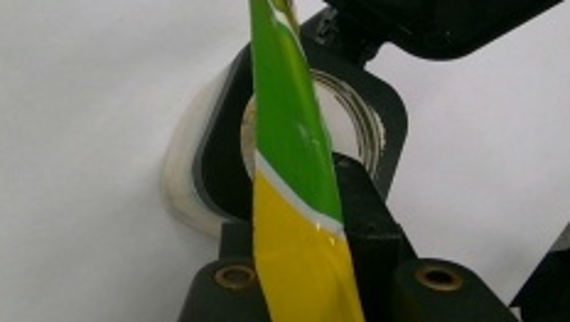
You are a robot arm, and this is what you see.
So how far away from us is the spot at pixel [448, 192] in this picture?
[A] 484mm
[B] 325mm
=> B
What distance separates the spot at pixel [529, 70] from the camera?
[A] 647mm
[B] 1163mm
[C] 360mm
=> C
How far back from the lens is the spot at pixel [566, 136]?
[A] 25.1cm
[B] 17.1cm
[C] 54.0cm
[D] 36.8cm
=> D
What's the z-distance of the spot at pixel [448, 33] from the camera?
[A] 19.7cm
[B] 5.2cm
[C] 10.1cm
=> A
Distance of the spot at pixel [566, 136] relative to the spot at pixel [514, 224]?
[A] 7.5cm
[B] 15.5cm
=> A
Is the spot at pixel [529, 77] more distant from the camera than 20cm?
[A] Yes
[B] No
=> A
